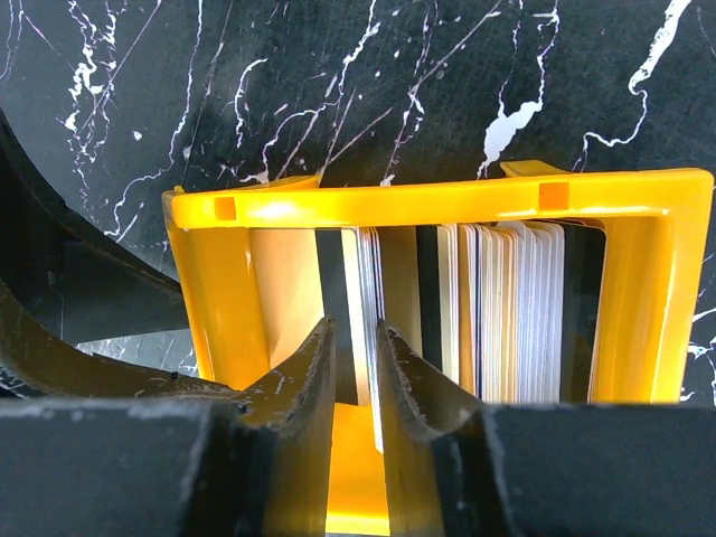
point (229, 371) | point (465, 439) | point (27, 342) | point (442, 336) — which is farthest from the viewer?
point (229, 371)

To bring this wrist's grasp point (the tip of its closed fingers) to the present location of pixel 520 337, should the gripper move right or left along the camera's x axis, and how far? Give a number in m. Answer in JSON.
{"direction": "right", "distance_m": 0.057}

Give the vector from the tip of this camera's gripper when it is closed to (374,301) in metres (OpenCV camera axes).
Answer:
(0.006, -0.008, 0.022)

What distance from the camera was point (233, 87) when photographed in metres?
0.193

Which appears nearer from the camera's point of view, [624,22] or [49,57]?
[624,22]

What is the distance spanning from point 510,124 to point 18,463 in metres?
0.181

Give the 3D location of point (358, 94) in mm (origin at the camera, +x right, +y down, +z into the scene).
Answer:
(-2, -75, 183)

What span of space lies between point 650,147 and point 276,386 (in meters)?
0.166

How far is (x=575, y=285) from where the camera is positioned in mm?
146

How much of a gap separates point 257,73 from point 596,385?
0.183 meters

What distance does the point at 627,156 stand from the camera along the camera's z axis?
0.169 m

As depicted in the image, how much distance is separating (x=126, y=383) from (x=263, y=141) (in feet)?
0.381

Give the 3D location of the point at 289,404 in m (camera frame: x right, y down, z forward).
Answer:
(-0.013, 0.023, 0.078)

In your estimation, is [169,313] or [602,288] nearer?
[602,288]

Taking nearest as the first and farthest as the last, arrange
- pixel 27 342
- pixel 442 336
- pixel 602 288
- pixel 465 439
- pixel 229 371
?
pixel 465 439 → pixel 27 342 → pixel 602 288 → pixel 442 336 → pixel 229 371

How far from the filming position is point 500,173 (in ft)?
0.593

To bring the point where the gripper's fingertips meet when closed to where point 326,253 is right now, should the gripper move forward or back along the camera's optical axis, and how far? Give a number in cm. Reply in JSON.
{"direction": "forward", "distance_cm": 4.7}

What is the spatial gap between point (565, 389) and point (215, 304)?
138 millimetres

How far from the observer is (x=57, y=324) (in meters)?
0.171

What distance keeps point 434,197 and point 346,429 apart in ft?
0.400

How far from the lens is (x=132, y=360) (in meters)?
0.251

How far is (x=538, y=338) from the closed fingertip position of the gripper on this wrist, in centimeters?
6.3

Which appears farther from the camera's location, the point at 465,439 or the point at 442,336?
the point at 442,336

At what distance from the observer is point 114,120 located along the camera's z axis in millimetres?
209

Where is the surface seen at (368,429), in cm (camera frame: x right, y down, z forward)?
(0.3, 6.7, 18.9)

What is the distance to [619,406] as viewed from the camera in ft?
0.114

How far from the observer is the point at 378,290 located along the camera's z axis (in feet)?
0.554
